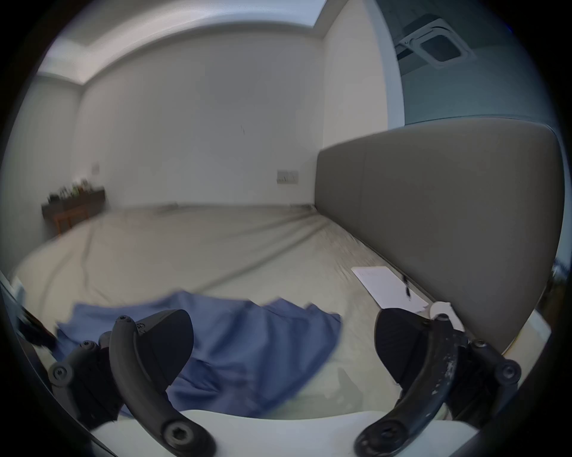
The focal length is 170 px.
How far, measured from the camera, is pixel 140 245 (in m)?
0.545

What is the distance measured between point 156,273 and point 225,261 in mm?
226

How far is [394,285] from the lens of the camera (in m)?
0.406

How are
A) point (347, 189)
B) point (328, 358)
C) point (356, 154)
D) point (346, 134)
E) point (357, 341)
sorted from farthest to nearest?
1. point (346, 134)
2. point (347, 189)
3. point (356, 154)
4. point (357, 341)
5. point (328, 358)

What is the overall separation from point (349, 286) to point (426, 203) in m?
0.325

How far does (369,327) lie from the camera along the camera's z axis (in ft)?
0.935

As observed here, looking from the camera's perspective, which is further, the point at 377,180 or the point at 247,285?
the point at 377,180

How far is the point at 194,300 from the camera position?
0.317 m

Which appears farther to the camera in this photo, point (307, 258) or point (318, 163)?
point (318, 163)

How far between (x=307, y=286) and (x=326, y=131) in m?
1.282

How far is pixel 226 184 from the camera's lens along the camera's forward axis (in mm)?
1328

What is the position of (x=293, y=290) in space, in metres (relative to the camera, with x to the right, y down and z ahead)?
(0.018, 0.154, 0.401)

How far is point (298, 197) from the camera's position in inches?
56.94

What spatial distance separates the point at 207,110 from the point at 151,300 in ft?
4.784

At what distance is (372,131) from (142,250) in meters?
1.150

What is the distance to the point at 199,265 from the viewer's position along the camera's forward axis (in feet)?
1.555

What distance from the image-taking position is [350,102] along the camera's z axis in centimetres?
81.8

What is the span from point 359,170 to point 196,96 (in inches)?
57.42

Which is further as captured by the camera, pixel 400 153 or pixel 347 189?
pixel 347 189

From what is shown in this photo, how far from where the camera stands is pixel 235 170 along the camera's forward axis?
1.304m

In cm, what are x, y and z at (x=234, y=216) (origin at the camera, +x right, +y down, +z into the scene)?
(-32.6, -7.8, 102.3)

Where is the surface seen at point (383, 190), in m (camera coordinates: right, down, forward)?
(0.364, -0.145, 0.555)

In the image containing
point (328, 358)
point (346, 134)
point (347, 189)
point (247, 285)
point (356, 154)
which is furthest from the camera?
point (346, 134)
